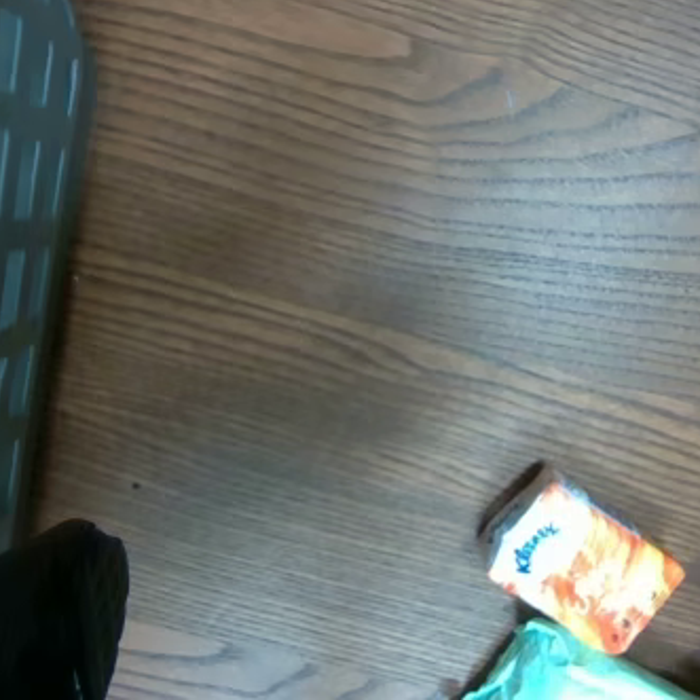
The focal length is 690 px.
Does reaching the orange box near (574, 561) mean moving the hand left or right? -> Right.
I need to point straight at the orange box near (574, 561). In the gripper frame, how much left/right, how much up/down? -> Right by 58 millimetres, down by 149 millimetres.
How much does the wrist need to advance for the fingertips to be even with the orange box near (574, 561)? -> 148 millimetres.
